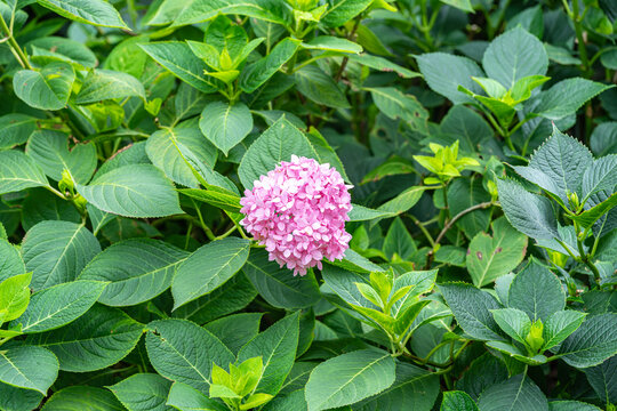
Input: Would the spot at pixel x=32, y=87 be more than 0.91 m from the camera in this shot? Reply YES or NO.
Output: YES
Input: What distance separates the spot at pixel x=541, y=225 from the large green leaf @ x=91, y=339 in m? Answer in a sentence.
Output: A straight line from the spot at pixel x=541, y=225 to the large green leaf @ x=91, y=339 would be 0.56 m long.
Input: How far back from the lens is the large green leaf @ x=91, y=339 in m? Answer in a sentence.
Output: The camera depth at the large green leaf @ x=91, y=339 is 1.17 m.
Input: For this image, determine the depth of the spot at pixel x=50, y=203. I need it in m. Answer in a sentence.
Output: The z-distance from the camera to the spot at pixel x=50, y=203 is 1.32 m.
Input: Is the camera more than 3.6 m away from the spot at pixel x=517, y=58? Reply YES or NO.
Output: NO
Input: At what distance from the camera does the spot at pixel x=541, y=225 appear in m? Answer in a sentence.
Output: The spot at pixel x=541, y=225 lies at roughly 1.16 m from the camera.
Input: How long would a straight line from the spot at pixel x=50, y=203 to the spot at pixel x=32, y=87 be in m? Answer in a sentence.
Output: The vector from the spot at pixel x=50, y=203 to the spot at pixel x=32, y=87 has a length of 0.16 m.
